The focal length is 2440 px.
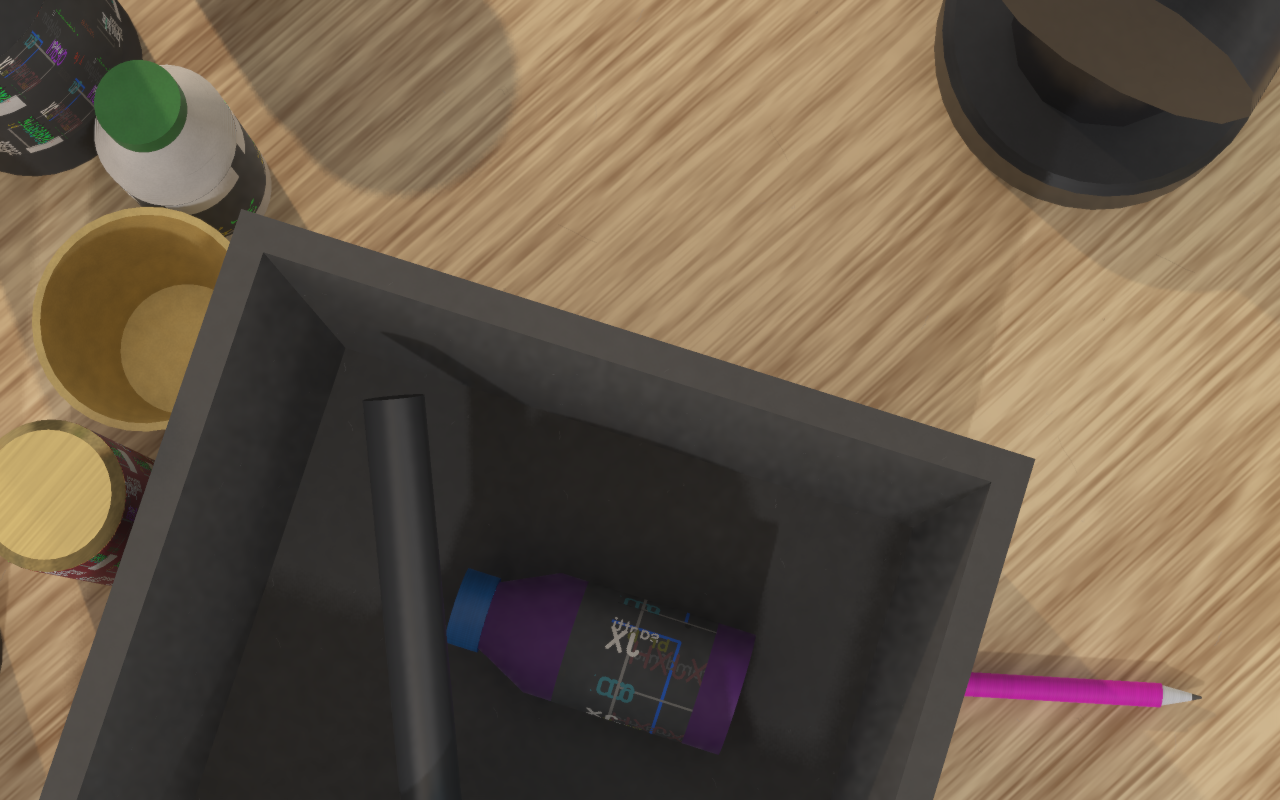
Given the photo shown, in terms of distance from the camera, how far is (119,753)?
31.00 inches

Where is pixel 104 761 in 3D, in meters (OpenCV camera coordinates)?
(-0.168, 0.114, 0.768)

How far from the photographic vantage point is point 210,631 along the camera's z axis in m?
0.880

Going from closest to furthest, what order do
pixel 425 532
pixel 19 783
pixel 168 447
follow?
pixel 168 447 → pixel 425 532 → pixel 19 783

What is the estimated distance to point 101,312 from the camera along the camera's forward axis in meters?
0.954

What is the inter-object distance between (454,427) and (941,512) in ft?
0.686

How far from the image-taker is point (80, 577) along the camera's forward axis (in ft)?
2.907

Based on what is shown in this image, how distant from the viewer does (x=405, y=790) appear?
865 mm

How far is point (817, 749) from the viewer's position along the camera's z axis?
96.2 centimetres

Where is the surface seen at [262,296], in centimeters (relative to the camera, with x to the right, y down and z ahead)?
(-12.1, -3.3, 78.5)

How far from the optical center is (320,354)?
3.042 feet

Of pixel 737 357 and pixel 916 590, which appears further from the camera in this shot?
pixel 737 357

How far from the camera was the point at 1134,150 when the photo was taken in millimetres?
958

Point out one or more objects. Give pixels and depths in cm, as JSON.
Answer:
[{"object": "cup", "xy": [126, 313], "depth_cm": 97.6}]

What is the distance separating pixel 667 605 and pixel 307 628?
0.143m

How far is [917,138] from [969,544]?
0.908 feet

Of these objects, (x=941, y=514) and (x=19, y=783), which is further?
(x=19, y=783)

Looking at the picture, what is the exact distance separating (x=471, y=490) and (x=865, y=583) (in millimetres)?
161
